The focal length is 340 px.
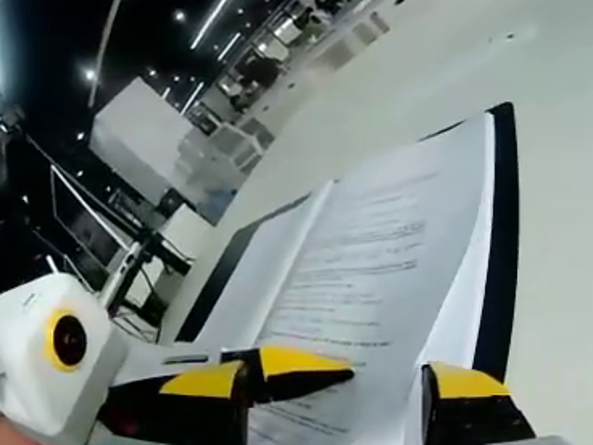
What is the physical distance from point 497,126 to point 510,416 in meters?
0.213

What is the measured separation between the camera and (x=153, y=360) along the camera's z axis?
0.551 feet

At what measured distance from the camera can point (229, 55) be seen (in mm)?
4931

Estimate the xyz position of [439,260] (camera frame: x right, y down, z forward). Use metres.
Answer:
(0.079, 0.021, 0.176)

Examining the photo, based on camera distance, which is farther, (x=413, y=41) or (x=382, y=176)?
(x=413, y=41)

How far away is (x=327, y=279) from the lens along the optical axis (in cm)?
24.8

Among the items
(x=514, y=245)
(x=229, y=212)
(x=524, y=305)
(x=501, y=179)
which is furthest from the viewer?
(x=229, y=212)

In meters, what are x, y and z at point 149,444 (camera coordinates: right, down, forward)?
(-0.034, 0.049, 0.059)

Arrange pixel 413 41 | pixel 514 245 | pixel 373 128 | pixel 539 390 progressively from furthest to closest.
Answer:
pixel 413 41 > pixel 373 128 > pixel 514 245 > pixel 539 390

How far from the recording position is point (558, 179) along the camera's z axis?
5.69 inches

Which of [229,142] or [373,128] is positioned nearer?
[373,128]

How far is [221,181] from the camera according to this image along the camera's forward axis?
400.3 centimetres

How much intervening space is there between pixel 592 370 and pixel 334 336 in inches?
5.80

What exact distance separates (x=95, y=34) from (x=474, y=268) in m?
4.287

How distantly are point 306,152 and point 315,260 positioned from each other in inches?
13.58

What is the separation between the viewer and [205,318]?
0.440 metres

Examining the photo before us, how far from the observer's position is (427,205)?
0.710 feet

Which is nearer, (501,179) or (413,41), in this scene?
(501,179)

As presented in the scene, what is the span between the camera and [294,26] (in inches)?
180.63

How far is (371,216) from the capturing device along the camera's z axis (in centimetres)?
26.0

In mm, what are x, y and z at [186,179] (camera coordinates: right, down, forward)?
(-1470, -561, 4337)

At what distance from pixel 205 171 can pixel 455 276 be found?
411.4 cm

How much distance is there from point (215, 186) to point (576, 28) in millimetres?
4153
